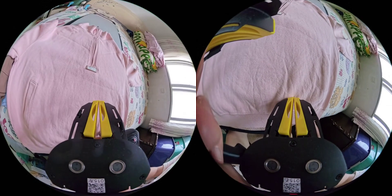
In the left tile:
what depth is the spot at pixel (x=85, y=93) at 18.3 cm
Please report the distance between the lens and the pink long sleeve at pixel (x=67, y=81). 14.8 cm
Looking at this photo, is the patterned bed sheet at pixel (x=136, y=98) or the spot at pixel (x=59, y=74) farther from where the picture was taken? The patterned bed sheet at pixel (x=136, y=98)
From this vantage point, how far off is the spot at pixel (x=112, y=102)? 25.1 cm
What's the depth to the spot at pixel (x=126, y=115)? 33.6 cm
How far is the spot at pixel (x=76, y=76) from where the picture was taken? 15.9 cm
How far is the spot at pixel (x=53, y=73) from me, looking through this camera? 12.0 cm
